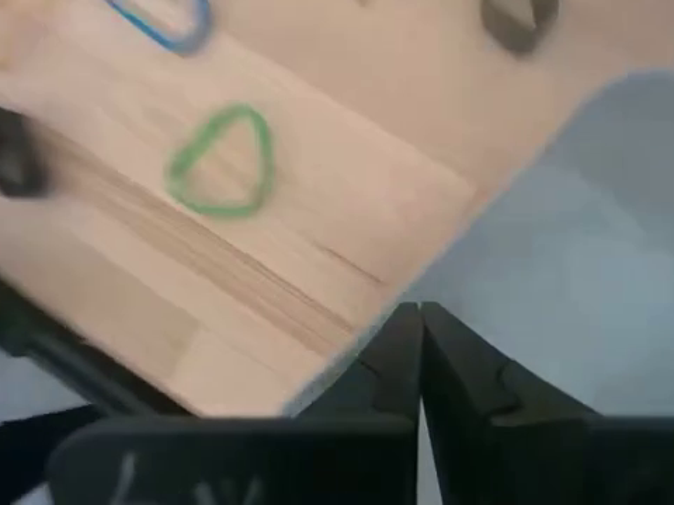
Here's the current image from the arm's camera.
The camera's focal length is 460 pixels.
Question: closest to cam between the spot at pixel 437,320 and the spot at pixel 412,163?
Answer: The spot at pixel 437,320.

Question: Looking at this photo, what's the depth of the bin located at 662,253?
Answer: 0.199 m.

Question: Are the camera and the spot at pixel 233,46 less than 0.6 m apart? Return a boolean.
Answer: True

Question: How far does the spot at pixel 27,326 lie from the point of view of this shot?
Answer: 0.281 m.

